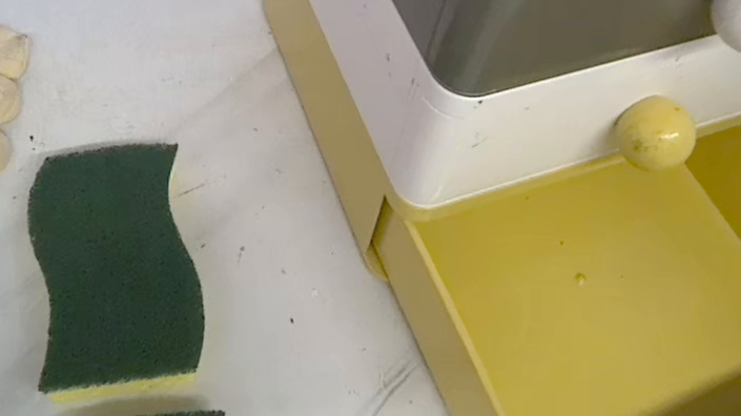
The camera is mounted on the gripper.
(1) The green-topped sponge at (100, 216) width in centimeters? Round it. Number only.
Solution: 7
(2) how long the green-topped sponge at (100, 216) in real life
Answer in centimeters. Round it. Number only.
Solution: 11
